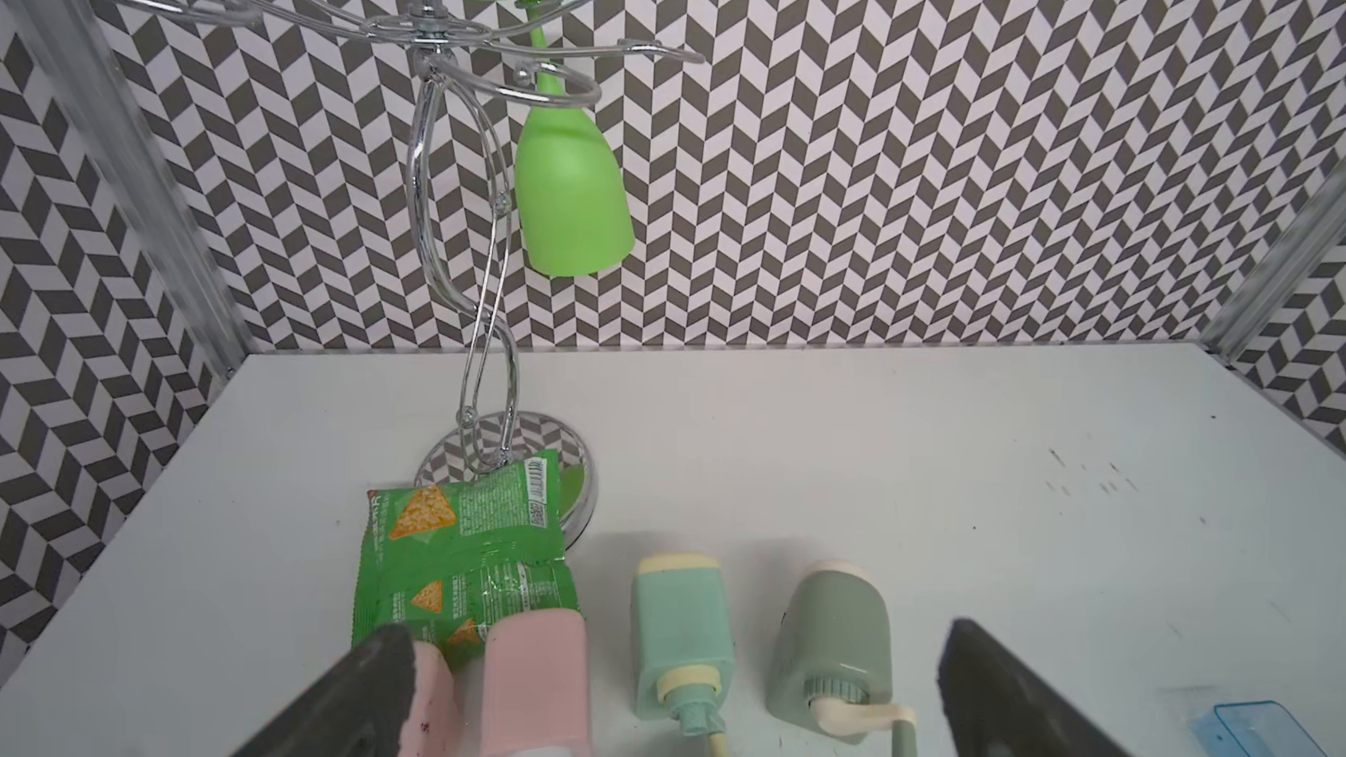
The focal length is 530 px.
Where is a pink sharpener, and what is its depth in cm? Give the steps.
Position in the image: (537, 677)
Endpoints: (482, 691), (589, 691)
Size in the image = 589 − 482 = 107 px
Actual size ≈ 5.2 cm
Distance = focal length × actual size ÷ size in the image = 530 × 5.2 ÷ 107 = 25.8 cm
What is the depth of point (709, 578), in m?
0.312
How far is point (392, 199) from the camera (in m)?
0.489
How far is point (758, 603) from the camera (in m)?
0.393
